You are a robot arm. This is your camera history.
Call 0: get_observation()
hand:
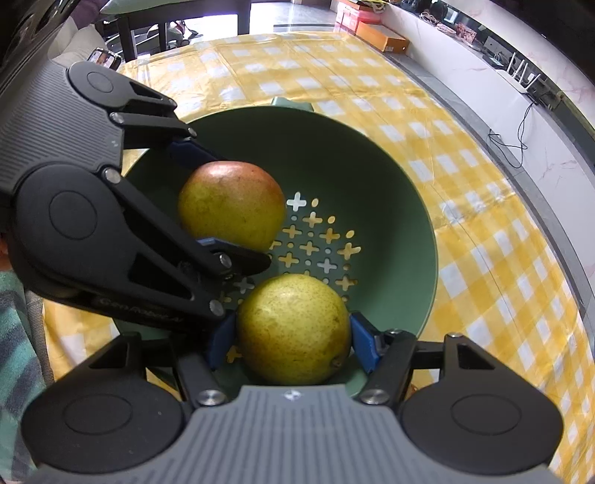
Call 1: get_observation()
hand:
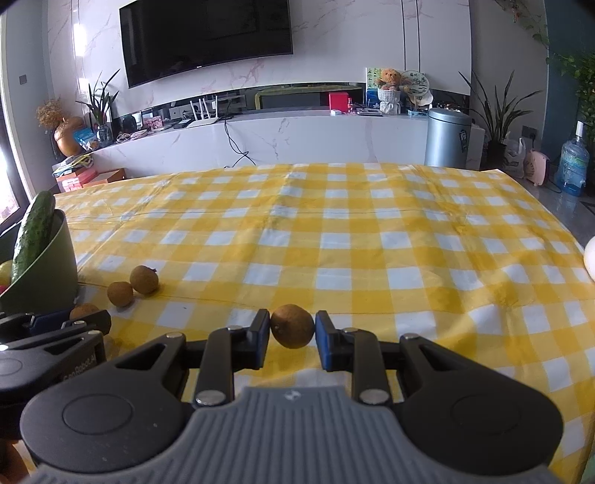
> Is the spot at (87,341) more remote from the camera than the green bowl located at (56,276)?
no
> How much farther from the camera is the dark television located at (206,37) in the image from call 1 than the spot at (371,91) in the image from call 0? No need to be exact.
97 centimetres
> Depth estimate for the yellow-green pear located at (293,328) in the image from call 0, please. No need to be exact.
roughly 12 centimetres
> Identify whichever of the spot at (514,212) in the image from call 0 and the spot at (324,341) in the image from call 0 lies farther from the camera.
the spot at (514,212) in the image from call 0
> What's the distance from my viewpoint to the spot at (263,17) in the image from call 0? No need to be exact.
roughly 154 centimetres
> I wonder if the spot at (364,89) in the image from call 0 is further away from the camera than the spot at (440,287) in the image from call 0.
yes
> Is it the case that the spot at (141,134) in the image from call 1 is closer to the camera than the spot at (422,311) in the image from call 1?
no
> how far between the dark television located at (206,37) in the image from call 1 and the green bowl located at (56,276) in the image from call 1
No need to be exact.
roughly 183 centimetres
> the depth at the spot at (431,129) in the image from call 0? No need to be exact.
roughly 35 centimetres
